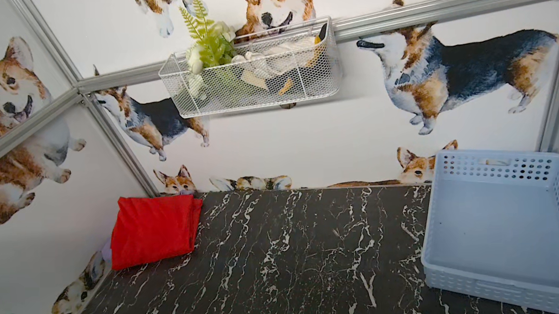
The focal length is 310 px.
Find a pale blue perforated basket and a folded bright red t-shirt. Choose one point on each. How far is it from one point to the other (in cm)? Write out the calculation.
Pale blue perforated basket: pixel (504, 228), depth ≈ 67.3 cm
Folded bright red t-shirt: pixel (153, 231), depth ≈ 92.8 cm
Difference in the image plane ≈ 87.1 cm
Depth difference = 92.8 - 67.3 = 25.5 cm
Distance = √(difference in the image plane² + depth difference²) = √(87.1² + 25.5²) = 90.8 cm
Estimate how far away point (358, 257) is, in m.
0.73
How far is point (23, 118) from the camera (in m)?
0.79
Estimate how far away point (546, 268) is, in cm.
59.2
